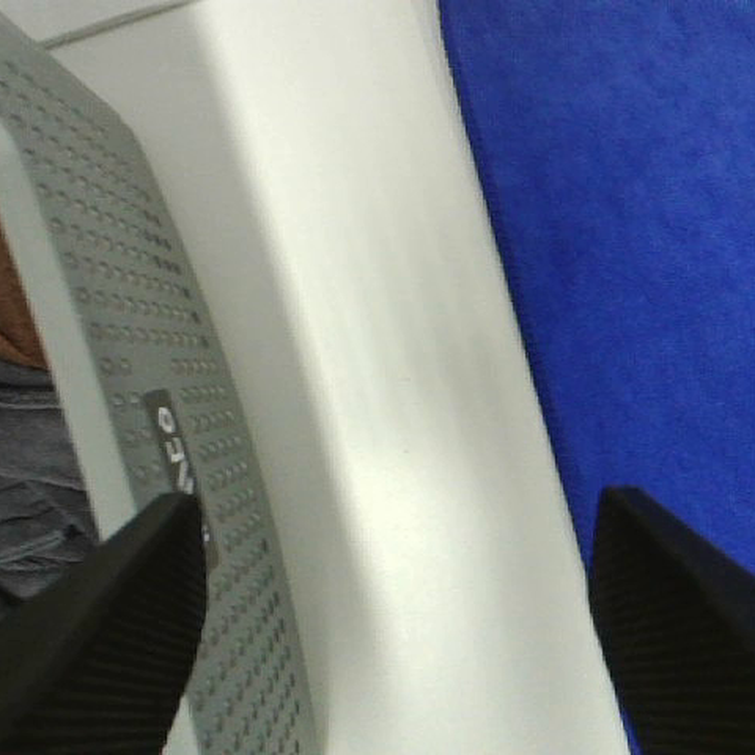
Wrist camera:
forward reach from the fingertips to the grey perforated plastic basket at [140, 373] - 0.101 m
the grey perforated plastic basket at [140, 373] lateral displacement relative to the gripper - Left by 0.070 m
